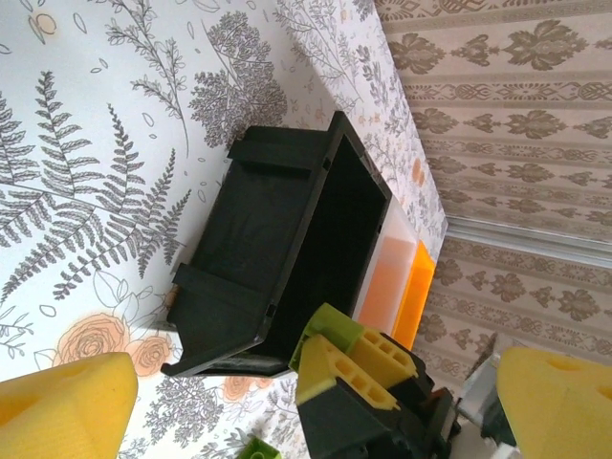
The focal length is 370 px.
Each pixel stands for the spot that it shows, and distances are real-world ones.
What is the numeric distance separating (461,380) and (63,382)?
0.89 meters

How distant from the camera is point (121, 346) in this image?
218 mm

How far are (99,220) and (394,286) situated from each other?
0.30 m

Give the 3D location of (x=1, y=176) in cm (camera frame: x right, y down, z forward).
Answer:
(-12.9, -2.2, 15.4)

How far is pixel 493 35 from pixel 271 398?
0.44m

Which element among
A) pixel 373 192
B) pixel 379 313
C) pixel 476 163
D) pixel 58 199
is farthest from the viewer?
pixel 476 163

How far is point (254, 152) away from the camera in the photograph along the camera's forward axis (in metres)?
0.24

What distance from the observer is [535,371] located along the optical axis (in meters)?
0.08

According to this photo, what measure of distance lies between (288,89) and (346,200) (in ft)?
0.34

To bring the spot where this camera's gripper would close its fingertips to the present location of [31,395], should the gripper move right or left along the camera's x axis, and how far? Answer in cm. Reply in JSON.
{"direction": "left", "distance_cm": 5.5}

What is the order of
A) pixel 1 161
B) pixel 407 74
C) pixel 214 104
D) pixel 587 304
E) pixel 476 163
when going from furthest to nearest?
pixel 587 304
pixel 476 163
pixel 407 74
pixel 214 104
pixel 1 161

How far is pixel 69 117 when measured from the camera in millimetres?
171

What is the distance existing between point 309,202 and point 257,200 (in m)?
0.04

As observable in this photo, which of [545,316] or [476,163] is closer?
[476,163]

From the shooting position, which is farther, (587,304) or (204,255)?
(587,304)

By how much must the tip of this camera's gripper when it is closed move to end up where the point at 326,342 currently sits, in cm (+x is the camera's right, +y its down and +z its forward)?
(0.9, 3.6, 14.0)

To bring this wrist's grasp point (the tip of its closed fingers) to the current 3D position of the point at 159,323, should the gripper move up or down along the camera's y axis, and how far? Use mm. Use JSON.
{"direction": "down", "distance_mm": 26}

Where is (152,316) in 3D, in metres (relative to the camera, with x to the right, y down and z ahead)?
(-0.098, 0.054, 0.232)

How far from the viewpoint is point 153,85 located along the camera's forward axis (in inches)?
7.96

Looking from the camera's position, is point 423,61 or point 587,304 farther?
point 587,304

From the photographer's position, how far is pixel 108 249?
199 millimetres

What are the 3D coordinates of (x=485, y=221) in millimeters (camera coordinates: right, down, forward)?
(416, -21, 876)

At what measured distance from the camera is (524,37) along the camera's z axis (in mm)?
376

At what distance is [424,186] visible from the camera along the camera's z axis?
0.67 metres

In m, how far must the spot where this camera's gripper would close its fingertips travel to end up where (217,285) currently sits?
0.14

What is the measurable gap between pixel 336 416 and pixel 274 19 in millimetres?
267

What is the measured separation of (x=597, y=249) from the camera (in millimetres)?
768
